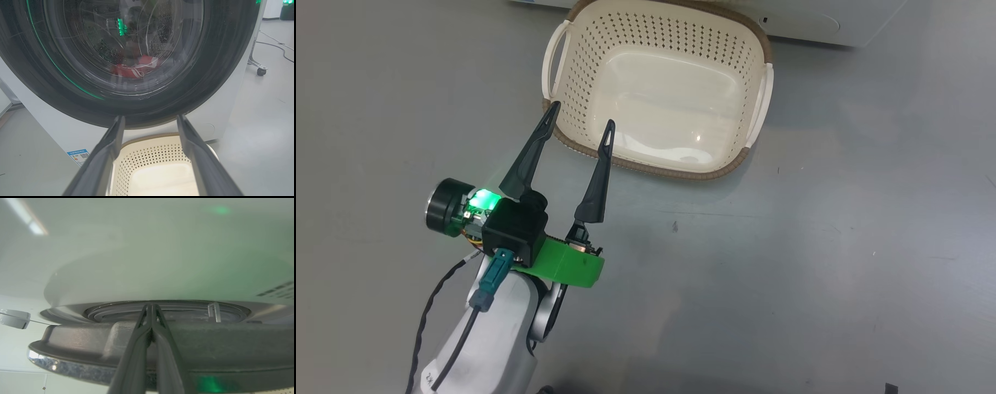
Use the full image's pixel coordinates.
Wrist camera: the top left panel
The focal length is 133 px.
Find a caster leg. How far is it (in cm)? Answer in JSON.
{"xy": [260, 71], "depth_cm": 91.1}
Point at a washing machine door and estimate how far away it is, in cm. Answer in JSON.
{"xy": [219, 82], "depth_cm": 31.5}
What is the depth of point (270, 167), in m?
0.49
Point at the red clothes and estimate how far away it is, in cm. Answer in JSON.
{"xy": [135, 69], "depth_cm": 35.9}
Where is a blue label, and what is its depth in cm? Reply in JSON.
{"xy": [79, 156], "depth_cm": 45.9}
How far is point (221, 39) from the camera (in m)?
0.27
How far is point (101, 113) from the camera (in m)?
0.34
